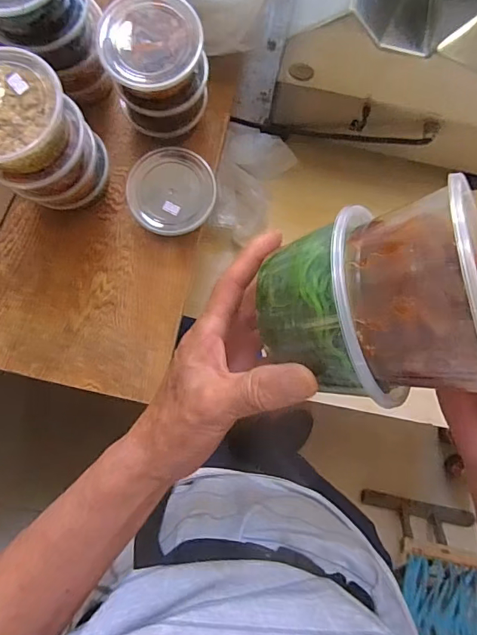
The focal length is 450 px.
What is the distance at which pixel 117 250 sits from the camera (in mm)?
610

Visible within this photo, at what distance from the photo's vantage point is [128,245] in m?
0.611

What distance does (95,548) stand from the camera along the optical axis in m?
0.292

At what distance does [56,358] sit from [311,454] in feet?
3.175

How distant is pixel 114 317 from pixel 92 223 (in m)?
0.134

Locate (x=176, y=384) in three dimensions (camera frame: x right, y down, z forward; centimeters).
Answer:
(-3.8, 4.0, 27.4)

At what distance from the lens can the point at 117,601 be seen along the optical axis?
31.1 cm

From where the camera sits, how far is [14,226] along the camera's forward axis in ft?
1.979

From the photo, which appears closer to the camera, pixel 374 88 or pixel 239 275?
pixel 239 275

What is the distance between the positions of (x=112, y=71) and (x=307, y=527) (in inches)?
18.89

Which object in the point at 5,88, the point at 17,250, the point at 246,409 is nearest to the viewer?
the point at 246,409

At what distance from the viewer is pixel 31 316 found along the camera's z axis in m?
0.604

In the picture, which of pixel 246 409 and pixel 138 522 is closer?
pixel 246 409

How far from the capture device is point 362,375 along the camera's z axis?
0.720 feet

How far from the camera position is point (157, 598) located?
30.8 centimetres

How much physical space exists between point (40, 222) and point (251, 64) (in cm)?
49.3

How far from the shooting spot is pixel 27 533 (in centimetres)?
29.5

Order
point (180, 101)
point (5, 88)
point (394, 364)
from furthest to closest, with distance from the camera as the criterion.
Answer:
point (180, 101)
point (5, 88)
point (394, 364)

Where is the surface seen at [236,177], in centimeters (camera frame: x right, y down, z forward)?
(-0.4, -24.1, 74.7)

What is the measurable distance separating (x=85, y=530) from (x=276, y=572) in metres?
0.128

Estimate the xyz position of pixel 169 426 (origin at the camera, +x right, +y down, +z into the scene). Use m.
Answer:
(-0.041, 0.063, 0.269)

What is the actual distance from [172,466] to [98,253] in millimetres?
404

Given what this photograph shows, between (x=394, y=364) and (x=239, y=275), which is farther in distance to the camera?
(x=239, y=275)
